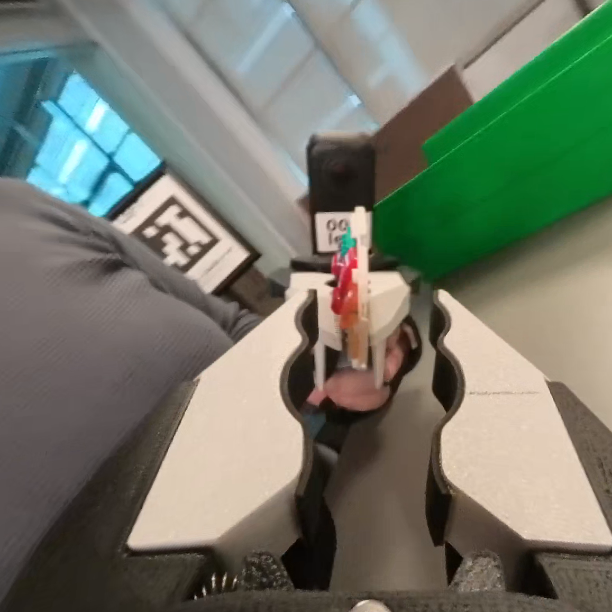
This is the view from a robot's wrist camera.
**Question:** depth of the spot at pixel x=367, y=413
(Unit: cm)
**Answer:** Its depth is about 31.8 centimetres.

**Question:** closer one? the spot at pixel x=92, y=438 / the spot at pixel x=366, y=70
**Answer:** The nearer one is the spot at pixel x=92, y=438.

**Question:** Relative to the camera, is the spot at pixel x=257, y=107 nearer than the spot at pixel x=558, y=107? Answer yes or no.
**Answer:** no

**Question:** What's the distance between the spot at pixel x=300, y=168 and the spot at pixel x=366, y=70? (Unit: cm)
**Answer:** approx 87.4 centimetres

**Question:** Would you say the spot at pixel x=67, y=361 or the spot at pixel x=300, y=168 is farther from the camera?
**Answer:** I'd go with the spot at pixel x=300, y=168.

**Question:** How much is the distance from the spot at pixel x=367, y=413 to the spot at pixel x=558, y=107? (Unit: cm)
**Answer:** About 26.1 centimetres, straight-line.

